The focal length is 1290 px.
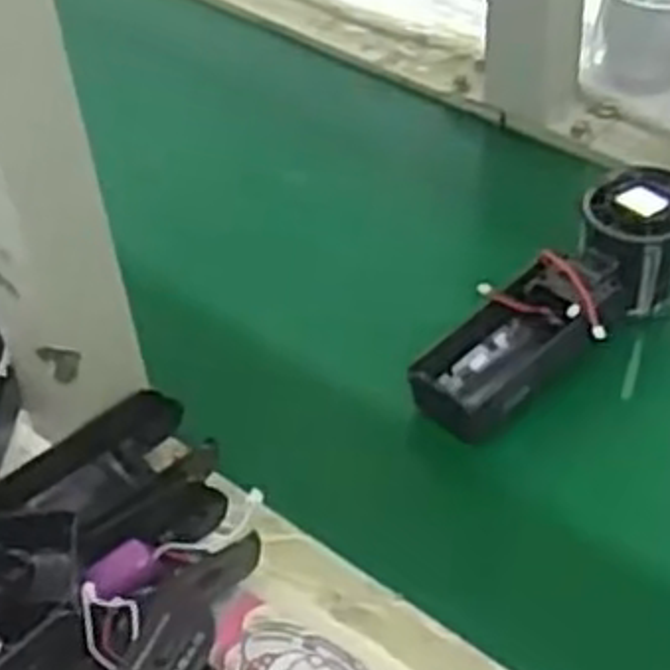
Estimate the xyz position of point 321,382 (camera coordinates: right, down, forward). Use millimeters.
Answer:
(-7, 24, 642)

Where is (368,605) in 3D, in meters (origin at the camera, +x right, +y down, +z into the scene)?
(0.014, 0.109, 0.512)

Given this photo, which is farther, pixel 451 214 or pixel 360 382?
pixel 451 214

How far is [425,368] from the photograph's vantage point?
59.4 centimetres

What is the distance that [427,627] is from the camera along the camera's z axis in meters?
0.51

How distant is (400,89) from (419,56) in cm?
2.7

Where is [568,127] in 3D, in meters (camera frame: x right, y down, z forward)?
(0.131, -0.116, 0.741)

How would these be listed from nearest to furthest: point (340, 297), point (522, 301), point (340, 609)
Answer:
1. point (340, 609)
2. point (522, 301)
3. point (340, 297)

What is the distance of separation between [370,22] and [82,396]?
390mm

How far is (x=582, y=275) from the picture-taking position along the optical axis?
23.72 inches

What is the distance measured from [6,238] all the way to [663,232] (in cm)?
30.2

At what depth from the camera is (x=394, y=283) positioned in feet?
2.30

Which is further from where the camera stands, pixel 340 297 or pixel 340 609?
pixel 340 297

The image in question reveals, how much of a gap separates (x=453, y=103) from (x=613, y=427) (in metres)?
0.25

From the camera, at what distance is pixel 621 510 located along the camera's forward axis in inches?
23.29

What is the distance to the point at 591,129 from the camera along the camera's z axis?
0.74 metres

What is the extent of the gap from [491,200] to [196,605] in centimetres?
38.1

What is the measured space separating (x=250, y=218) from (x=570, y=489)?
233 millimetres

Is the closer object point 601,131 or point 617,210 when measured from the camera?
point 617,210

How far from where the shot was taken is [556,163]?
2.497ft

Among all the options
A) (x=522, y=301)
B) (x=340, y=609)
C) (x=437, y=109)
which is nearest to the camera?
(x=340, y=609)

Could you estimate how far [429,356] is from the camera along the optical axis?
1.972 ft

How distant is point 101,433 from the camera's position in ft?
1.81
